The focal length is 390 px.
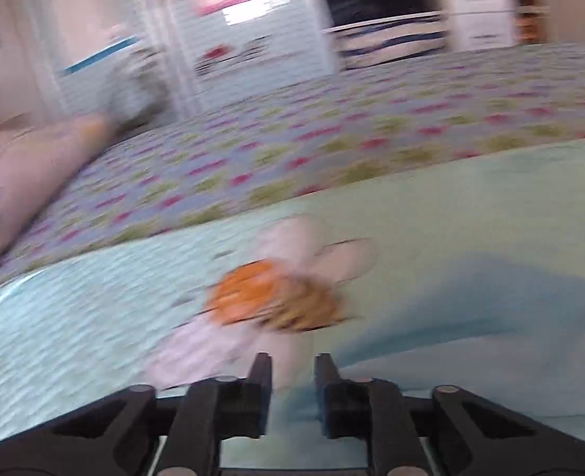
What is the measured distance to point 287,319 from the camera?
265 mm

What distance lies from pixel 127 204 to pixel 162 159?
187 mm

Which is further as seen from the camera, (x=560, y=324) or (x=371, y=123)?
(x=371, y=123)

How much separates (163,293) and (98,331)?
70mm

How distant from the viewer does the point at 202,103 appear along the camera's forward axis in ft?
6.249

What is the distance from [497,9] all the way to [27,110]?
2493mm

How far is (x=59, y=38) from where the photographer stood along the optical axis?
163.1 cm

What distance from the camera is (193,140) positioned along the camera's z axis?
80.4cm

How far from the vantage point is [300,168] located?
50.4 cm

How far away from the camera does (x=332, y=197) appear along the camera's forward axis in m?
0.396

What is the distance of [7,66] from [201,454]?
2.178 metres

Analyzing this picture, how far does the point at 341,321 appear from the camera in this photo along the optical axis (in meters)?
0.248

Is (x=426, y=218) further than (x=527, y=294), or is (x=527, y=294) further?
(x=426, y=218)

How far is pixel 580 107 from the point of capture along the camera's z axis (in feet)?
1.536

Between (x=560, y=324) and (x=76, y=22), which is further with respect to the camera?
(x=76, y=22)

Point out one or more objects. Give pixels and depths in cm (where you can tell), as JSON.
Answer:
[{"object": "light blue garment", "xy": [526, 348]}, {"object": "mint quilt", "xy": [526, 201], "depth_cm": 29.8}]

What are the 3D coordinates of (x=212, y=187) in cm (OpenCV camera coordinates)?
(-11.2, -7.1, 54.1)

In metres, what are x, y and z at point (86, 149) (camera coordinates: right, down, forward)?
(-0.574, -0.258, 0.977)
